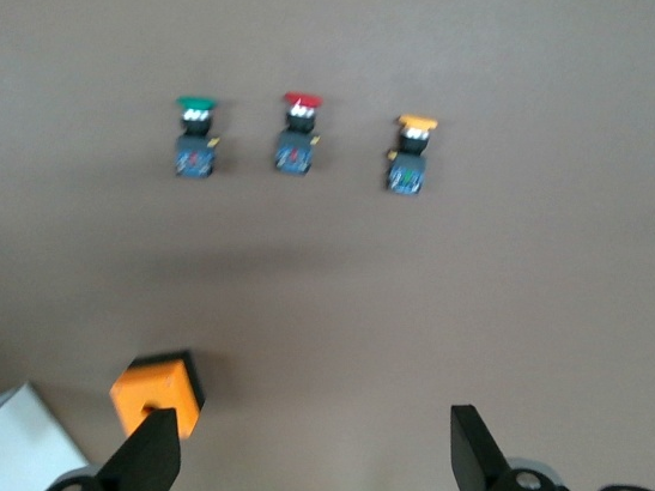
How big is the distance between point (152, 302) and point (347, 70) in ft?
1.144

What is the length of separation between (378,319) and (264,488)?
29.8cm

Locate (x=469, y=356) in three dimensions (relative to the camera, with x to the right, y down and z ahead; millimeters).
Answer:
(179, 139, 573)

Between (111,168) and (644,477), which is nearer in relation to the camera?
(111,168)

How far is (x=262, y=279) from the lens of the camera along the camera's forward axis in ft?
1.801

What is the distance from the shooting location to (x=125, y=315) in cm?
56.5

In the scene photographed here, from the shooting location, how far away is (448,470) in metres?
0.625

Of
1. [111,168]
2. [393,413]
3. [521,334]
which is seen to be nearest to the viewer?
[111,168]

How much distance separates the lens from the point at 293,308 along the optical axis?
1.832 feet

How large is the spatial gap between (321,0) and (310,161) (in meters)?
0.159

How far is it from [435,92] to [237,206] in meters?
0.247

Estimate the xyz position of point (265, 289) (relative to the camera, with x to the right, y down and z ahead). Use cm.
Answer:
(-7.3, 5.2, 55.2)

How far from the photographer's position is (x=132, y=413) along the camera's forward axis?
1.740 feet

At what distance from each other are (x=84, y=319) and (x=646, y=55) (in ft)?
2.283

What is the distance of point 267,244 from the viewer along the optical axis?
1.759 ft

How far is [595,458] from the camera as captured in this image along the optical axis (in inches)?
24.21

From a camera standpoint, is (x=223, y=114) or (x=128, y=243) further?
(x=128, y=243)

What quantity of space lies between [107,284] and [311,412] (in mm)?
298

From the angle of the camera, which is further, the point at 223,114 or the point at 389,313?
the point at 389,313

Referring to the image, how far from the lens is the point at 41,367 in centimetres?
58.7

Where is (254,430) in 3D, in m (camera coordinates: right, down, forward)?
(-0.096, 0.243, 0.611)

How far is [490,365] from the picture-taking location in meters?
0.576

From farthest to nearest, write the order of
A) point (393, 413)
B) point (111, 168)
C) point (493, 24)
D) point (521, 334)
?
point (393, 413)
point (521, 334)
point (111, 168)
point (493, 24)
